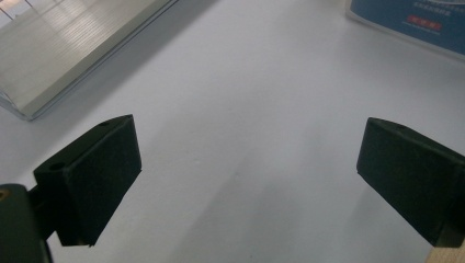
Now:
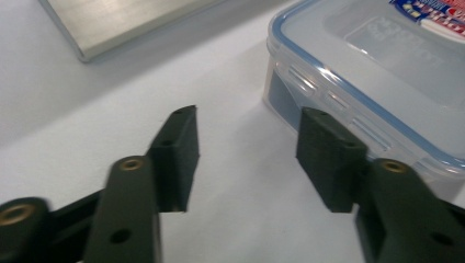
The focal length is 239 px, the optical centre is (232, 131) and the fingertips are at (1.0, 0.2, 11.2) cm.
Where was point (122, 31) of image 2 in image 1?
[61, 74]
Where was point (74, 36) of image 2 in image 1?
[11, 97]
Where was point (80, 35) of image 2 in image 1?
[18, 94]
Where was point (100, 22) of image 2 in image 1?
[35, 75]
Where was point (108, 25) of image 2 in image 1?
[43, 76]
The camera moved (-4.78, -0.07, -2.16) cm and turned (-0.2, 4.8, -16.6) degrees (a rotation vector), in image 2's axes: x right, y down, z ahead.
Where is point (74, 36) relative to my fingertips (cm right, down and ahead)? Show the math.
Same point in image 1: (11, 97)
Lens distortion: small
Without the rotation = (11, 97) rotated by (0.2, -4.8, 16.6) degrees = (-8, 23)
Disparity in x = -8 - 74 = -82 px
Pixels from centre = -8 - 232 = -240 px
Depth = (focal length * move right - pixels from centre * move ahead) / disparity = (239 * (-4.78) - (-240) * (-2.16)) / (-82) = (-1142.42 - 518.4) / (-82) = -1660.82 / (-82) = 20.3 cm
Right of the camera ≈ -13.7 cm
Down from the camera ≈ -8.1 cm
Offset = (right, down, depth) - fingertips = (-13.7, -8.1, 20.3) - (1.0, 0.2, 11.2) = (-14.7, -8.3, 9.1) cm
Is that point where the fingertips would close? no
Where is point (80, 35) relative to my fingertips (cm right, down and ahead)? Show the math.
Same point in image 1: (18, 94)
Lens distortion: small
Without the rotation = (18, 94) rotated by (0.2, -4.8, 16.6) degrees = (1, 23)
Disparity in x = 1 - 80 = -79 px
Pixels from centre = 1 - 232 = -231 px
Depth = (focal length * move right - pixels from centre * move ahead) / disparity = (239 * (-4.78) - (-231) * (-2.16)) / (-79) = (-1142.42 - 498.96) / (-79) = -1641.38 / (-79) = 20.8 cm
Right of the camera ≈ -13.4 cm
Down from the camera ≈ -8.5 cm
Offset = (right, down, depth) - fingertips = (-13.4, -8.5, 20.8) - (1.0, 0.2, 11.2) = (-14.4, -8.7, 9.6) cm
Is that point where the fingertips would close? no
